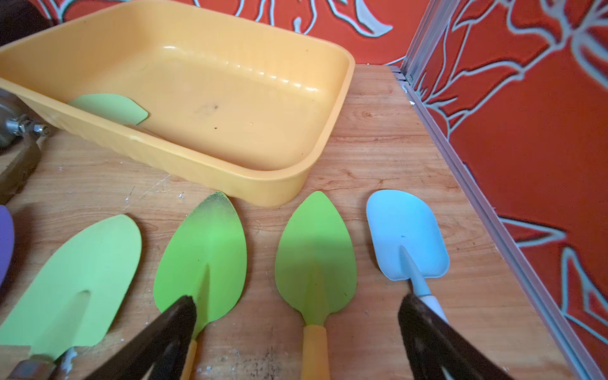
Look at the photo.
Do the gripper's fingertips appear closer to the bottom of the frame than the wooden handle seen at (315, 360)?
No.
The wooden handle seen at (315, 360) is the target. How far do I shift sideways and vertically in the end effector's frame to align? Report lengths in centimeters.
To line the gripper up with the wooden handle seen at (315, 360) in its own frame, it should move 1.1cm to the right and 7.3cm down.
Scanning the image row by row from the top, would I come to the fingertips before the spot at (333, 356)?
Yes.
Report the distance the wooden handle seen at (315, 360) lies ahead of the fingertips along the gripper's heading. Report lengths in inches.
Approx. 0.6in.
